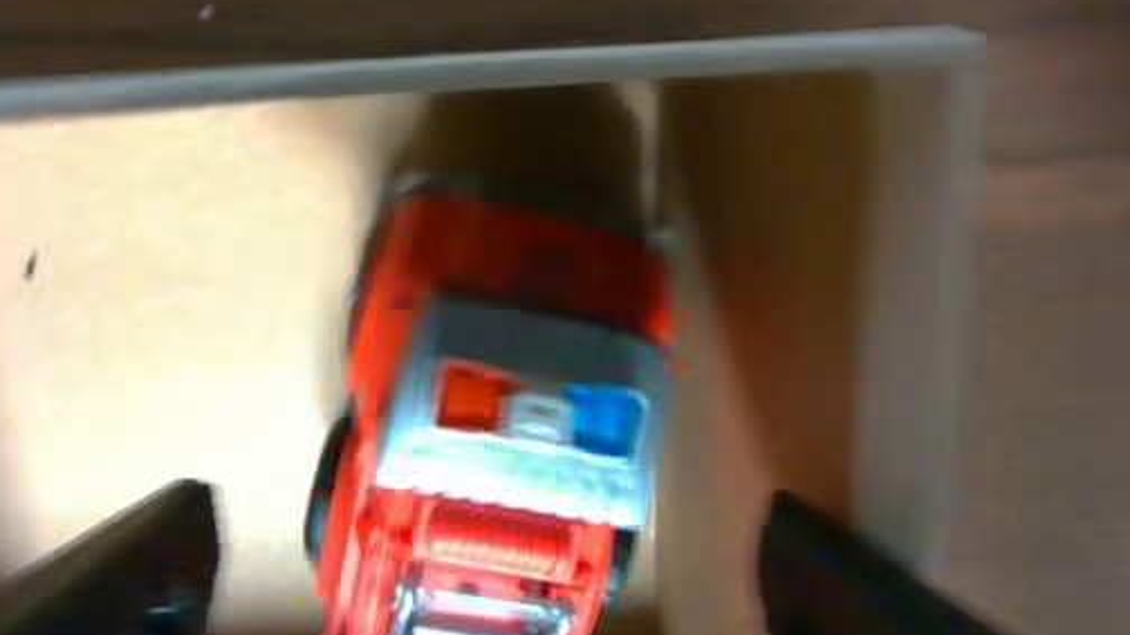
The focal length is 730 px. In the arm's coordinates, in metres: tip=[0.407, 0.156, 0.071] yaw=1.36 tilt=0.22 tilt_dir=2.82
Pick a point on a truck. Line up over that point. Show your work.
Truck: pixel (519, 407)
Where the gripper would land: (475, 510)
Offset right in the picture ≈ 0.006 m
Offset up in the picture ≈ 0.016 m
Picture right, in the arm's axes = (cos(yaw), sin(yaw)) = (cos(1.36), sin(1.36)) = (0.209, 0.978)
Picture up, in the arm's axes = (-sin(yaw), cos(yaw)) = (-0.978, 0.209)
Move = offset right * picture right + offset up * picture up = 0.006 * (0.209, 0.978) + 0.016 * (-0.978, 0.209) = (-0.014, 0.009) m
Target = tip + move = (0.407, 0.156) + (-0.014, 0.009) = (0.393, 0.165) m
Distance to move = sqrt((-0.014)^2 + 0.009^2) = 0.017 m
Lined up before the move (within 0.02 m)? 0.017 < 0.02, so yes
